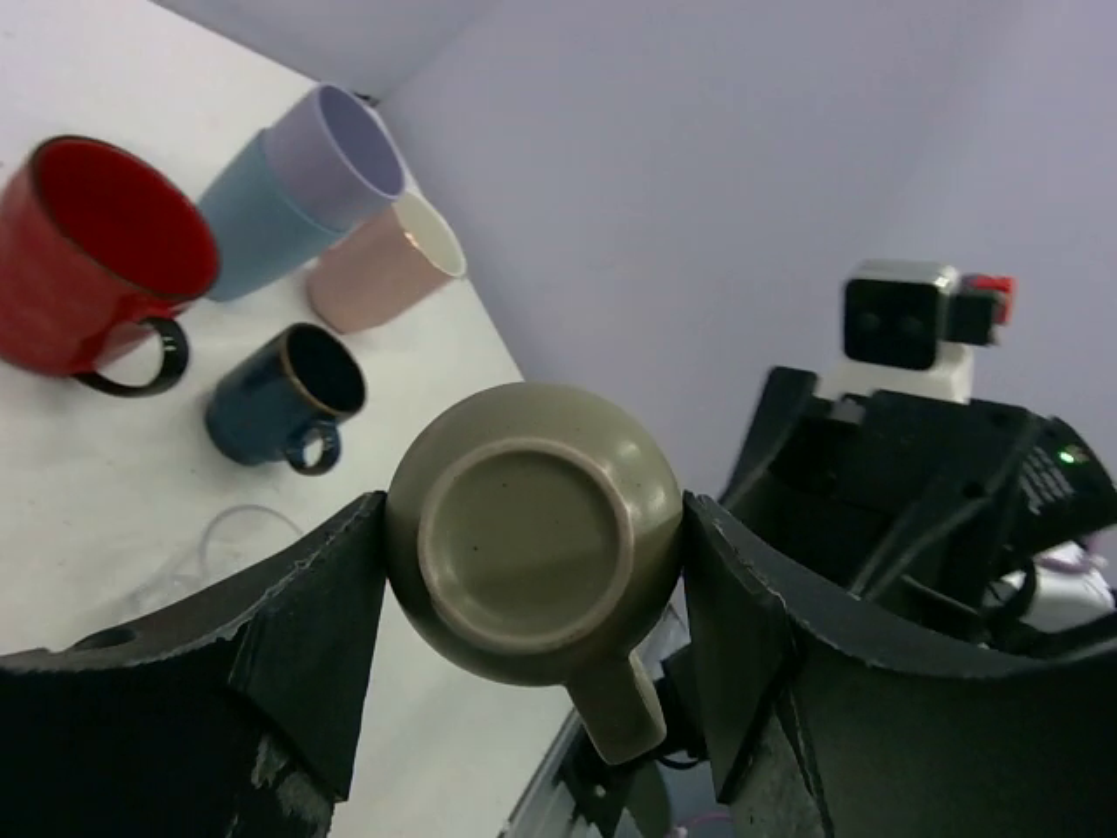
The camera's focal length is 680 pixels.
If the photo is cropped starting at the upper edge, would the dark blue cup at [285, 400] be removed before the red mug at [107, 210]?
no
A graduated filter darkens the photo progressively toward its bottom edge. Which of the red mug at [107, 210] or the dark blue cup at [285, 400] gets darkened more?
the dark blue cup
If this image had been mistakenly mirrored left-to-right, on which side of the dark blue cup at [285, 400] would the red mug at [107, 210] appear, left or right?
right
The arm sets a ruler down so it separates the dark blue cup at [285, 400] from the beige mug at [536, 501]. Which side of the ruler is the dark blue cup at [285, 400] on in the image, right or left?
left
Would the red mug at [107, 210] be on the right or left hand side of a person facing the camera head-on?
right
